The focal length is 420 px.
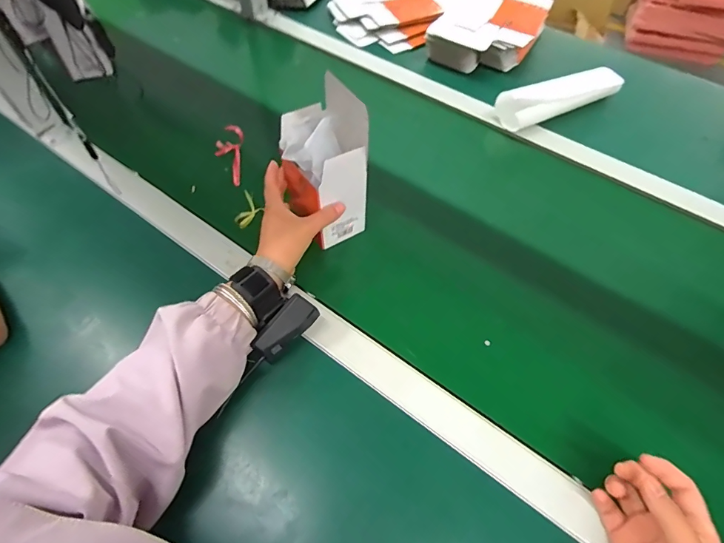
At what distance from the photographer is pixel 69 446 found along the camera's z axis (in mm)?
297

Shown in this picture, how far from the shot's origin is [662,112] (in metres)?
0.68

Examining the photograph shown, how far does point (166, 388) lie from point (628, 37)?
265.3 cm

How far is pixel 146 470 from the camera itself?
0.31 m

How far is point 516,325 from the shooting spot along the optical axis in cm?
47.9

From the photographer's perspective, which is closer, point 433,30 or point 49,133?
point 49,133

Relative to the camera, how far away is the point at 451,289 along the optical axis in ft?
1.65

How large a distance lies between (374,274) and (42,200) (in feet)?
1.45

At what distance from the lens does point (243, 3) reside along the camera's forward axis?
80.2 cm

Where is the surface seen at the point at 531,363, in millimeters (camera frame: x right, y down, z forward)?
(189, 103, 465)

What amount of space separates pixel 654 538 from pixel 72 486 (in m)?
0.42

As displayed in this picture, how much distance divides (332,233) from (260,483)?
0.28 metres

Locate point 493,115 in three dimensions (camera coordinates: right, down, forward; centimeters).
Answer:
(21.1, -25.0, 66.7)

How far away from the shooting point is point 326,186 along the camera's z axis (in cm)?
43.8

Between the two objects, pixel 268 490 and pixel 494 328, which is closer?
pixel 268 490

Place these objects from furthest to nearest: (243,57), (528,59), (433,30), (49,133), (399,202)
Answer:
(243,57) > (528,59) > (433,30) > (49,133) > (399,202)

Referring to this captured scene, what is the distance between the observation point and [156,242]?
1.721 ft

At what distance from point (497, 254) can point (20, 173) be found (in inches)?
25.09

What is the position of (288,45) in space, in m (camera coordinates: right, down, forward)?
(-0.157, -0.482, 0.886)

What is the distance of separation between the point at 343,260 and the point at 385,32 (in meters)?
0.50

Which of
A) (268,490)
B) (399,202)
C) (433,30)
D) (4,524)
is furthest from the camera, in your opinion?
(433,30)

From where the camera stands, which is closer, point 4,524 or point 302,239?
point 4,524

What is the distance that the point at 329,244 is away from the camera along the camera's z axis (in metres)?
0.51
